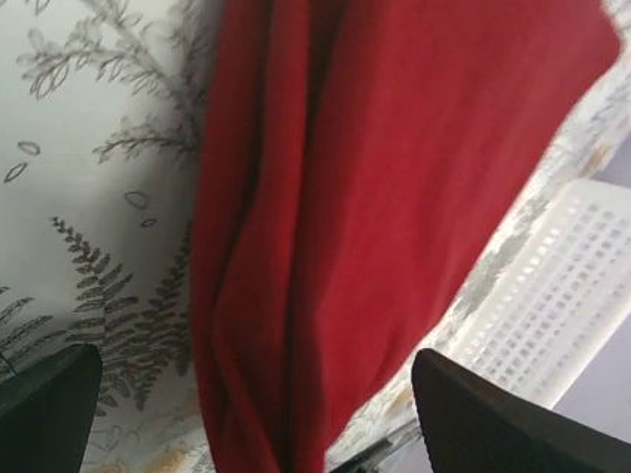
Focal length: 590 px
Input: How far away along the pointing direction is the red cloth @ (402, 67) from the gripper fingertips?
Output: about 5.4 centimeters
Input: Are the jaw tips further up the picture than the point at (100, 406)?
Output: yes
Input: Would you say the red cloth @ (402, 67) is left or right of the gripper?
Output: right
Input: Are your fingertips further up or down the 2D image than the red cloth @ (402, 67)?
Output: down
